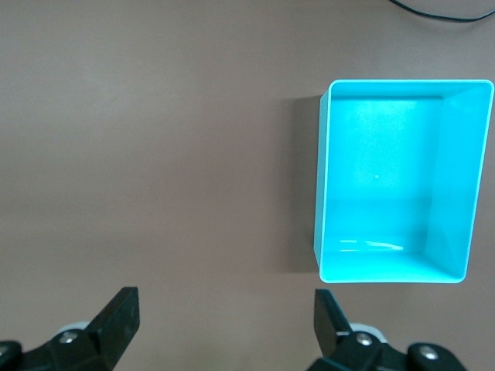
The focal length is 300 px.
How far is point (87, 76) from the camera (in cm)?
53.2
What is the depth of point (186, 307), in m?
0.615
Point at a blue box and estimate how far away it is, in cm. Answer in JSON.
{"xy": [401, 142], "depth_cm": 54.6}
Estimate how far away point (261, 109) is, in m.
0.539
